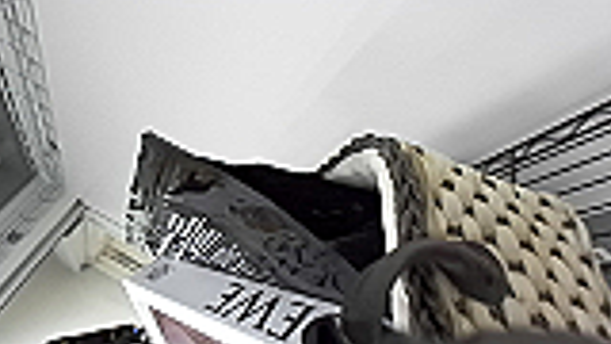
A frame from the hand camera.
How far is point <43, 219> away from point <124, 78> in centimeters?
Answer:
95 cm
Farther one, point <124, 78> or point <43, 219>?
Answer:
Point <43, 219>
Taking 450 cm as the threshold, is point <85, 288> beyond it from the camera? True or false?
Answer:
False
